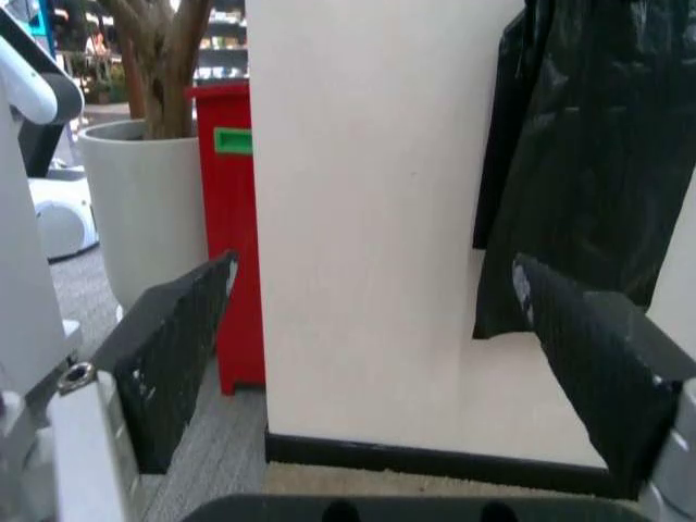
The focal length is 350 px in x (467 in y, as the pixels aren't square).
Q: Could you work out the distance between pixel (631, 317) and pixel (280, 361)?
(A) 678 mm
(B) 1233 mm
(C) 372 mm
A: (A)
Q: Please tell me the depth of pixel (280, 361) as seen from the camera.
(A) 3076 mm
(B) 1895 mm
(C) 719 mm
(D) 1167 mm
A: (C)
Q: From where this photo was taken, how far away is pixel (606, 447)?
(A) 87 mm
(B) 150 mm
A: (A)
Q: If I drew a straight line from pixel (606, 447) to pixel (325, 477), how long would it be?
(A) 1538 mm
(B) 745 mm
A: (B)
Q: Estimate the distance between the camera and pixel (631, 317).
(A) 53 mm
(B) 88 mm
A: (B)
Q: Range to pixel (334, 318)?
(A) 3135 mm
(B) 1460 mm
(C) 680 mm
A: (C)
